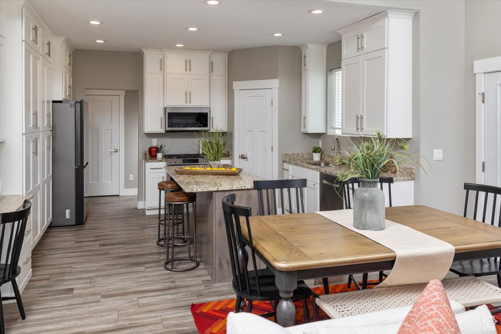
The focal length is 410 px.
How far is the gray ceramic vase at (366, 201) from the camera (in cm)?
229.9
